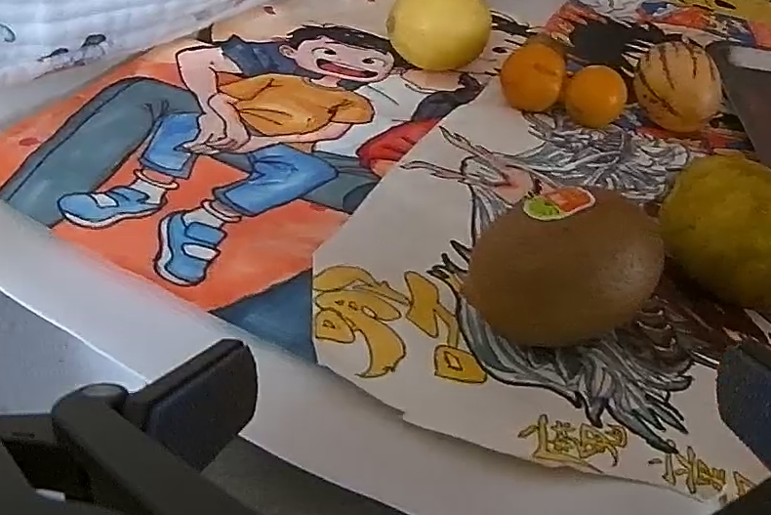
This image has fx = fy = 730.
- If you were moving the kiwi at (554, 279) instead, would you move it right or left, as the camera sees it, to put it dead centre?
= left
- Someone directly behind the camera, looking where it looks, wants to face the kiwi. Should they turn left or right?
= right
